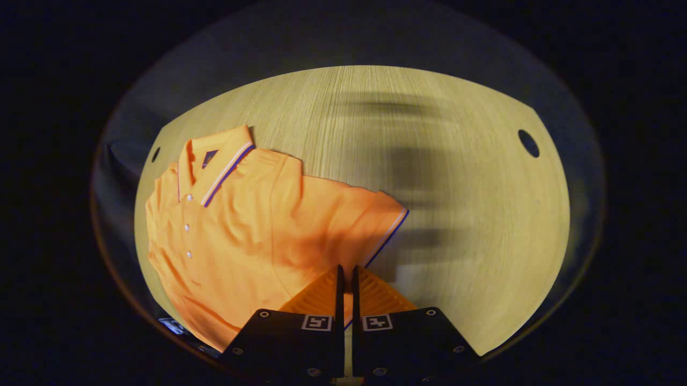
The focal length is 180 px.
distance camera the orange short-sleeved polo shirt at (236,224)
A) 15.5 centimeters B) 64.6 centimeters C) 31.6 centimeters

A

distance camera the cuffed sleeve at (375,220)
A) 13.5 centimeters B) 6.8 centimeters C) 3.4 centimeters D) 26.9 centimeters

A

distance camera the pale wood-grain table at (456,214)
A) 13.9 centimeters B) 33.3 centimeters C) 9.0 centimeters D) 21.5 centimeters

A

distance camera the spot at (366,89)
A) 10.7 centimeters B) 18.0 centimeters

B

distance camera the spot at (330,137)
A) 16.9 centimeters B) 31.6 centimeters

A

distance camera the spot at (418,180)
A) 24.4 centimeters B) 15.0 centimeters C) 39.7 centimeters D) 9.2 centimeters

B

